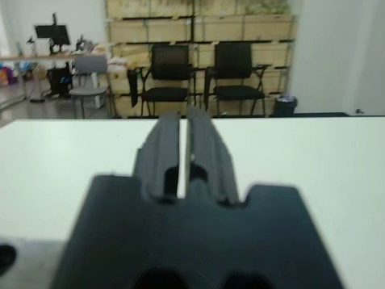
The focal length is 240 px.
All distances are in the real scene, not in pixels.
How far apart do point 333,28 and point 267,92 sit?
35.03 inches

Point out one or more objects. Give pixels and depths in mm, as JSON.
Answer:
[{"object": "monitor", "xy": [53, 34], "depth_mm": 3060}]

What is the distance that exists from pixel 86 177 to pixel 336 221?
1.144ft

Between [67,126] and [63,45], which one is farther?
[63,45]

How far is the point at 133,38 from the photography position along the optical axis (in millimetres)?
2559

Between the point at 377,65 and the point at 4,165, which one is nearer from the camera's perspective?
the point at 4,165

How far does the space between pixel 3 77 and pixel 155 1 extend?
2.931m

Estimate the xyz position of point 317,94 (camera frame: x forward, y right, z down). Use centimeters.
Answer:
(274.9, 140.8, -56.2)

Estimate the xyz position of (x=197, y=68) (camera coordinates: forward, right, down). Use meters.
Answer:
(2.622, 0.053, -0.848)

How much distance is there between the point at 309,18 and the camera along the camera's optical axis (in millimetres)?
2468

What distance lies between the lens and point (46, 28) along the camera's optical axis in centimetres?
302.4

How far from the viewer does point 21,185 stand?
34.6cm

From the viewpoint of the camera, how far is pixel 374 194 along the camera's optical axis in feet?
1.134

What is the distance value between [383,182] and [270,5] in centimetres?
278.9

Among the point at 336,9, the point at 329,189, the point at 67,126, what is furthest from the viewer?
the point at 336,9

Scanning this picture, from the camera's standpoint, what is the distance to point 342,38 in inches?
98.81

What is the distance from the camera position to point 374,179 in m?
0.379

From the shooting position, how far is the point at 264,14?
258.1cm
